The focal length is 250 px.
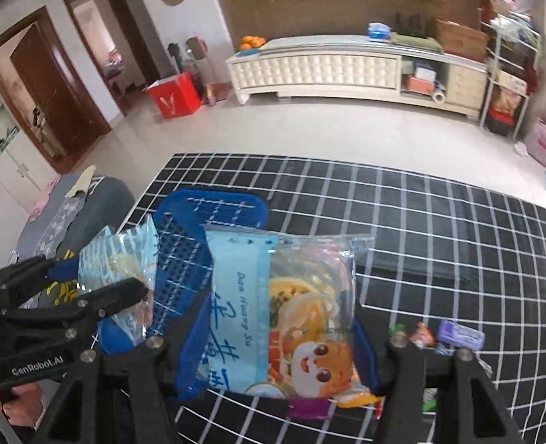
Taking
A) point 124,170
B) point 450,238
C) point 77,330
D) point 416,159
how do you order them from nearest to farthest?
point 77,330 < point 450,238 < point 416,159 < point 124,170

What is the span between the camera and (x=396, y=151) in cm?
110.0

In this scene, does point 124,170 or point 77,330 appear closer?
point 77,330

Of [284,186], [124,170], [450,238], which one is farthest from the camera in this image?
[124,170]

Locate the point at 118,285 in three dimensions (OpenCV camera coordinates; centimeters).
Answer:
(-9.9, 4.0, 13.0)

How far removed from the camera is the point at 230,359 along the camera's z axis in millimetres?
99

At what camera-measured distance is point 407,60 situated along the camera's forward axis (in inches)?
42.27

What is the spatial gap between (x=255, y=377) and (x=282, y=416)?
24.4cm

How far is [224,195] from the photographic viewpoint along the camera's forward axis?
0.327 m

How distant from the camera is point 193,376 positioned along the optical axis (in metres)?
0.072

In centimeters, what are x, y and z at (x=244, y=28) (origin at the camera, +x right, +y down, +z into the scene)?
(-22.8, -153.6, 148.8)

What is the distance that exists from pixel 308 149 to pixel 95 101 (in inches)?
104.53

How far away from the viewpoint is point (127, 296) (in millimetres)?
132

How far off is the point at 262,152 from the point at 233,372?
51.09 inches

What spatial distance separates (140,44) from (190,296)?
3765 millimetres

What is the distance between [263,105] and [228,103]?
0.360 m

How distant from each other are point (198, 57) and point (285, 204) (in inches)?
78.34

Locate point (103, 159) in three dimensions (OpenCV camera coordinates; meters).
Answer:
(-1.653, -0.625, 1.920)

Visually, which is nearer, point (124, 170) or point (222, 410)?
point (222, 410)

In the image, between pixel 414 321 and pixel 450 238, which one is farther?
pixel 450 238

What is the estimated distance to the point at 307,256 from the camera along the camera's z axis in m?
0.103

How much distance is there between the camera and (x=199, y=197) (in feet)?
1.137

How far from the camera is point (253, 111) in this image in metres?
1.609
